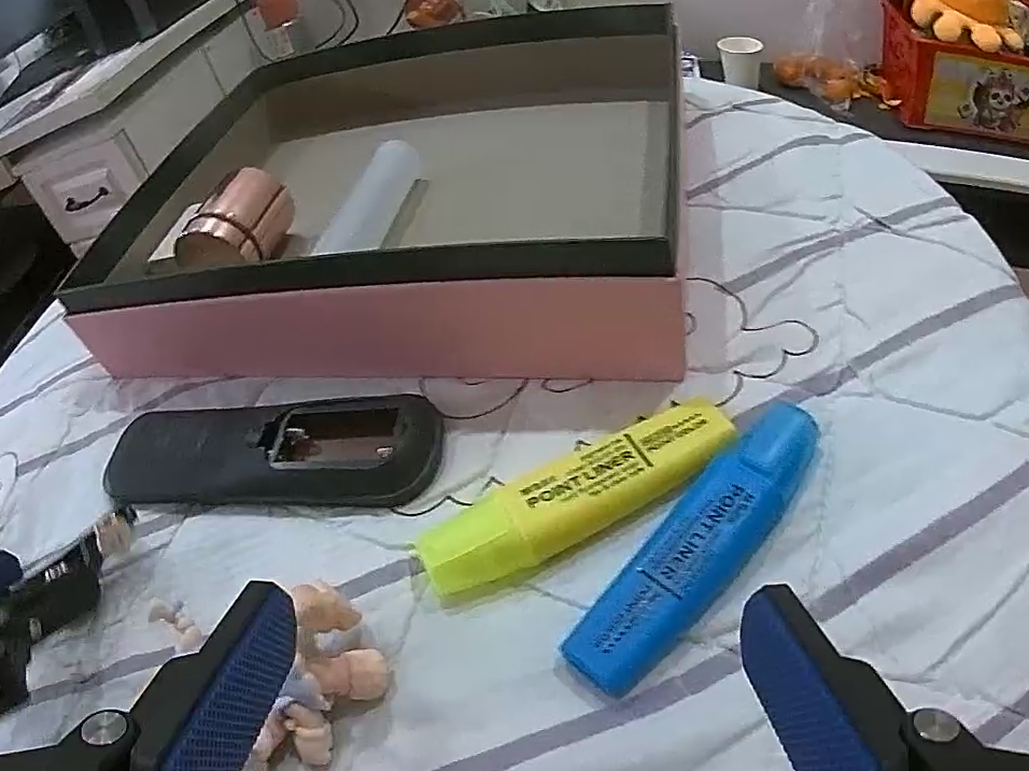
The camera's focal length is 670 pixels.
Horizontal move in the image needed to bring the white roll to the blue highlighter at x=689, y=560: right.
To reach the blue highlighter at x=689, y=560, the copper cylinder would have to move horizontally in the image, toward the right.
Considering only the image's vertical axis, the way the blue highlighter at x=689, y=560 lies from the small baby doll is up.
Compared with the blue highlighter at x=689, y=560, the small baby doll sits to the left in the photo.
